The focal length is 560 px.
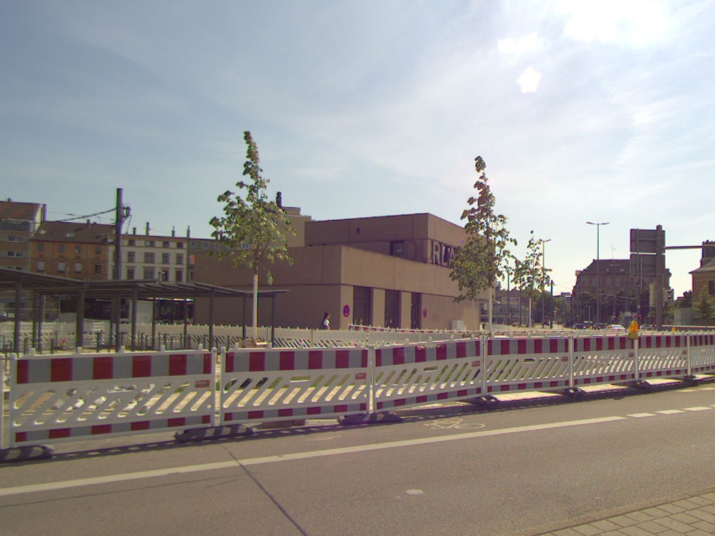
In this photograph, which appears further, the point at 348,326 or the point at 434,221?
the point at 434,221

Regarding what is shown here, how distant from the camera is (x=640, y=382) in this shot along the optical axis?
36.6 ft

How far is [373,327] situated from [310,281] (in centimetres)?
520

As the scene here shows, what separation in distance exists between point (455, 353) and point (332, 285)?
17.0 metres

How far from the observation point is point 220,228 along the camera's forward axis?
14.0m

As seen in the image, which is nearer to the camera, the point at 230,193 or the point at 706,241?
the point at 230,193

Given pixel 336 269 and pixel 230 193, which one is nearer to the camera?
pixel 230 193

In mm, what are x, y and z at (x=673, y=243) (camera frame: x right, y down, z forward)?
(15989, -1233, 27005)

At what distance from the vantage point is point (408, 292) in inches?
1249

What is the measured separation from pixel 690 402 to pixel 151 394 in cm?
961

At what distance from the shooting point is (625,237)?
27.1 metres

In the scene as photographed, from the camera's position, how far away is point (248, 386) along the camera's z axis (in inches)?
461

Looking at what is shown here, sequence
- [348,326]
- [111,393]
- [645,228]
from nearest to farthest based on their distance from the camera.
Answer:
[111,393]
[348,326]
[645,228]

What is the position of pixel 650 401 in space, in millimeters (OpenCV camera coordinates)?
(5015, 2202, 9059)

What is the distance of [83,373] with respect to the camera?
6.82 meters

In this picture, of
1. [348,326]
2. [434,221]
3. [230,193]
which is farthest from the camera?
[434,221]

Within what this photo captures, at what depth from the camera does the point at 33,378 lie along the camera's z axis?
6.63m

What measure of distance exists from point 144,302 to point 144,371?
21566mm

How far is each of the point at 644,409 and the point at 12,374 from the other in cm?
837

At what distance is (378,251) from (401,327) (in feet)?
17.7

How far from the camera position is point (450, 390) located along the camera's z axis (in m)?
9.03

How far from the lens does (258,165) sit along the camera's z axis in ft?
47.8

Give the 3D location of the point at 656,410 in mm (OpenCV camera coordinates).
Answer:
(4595, 2101, 8126)
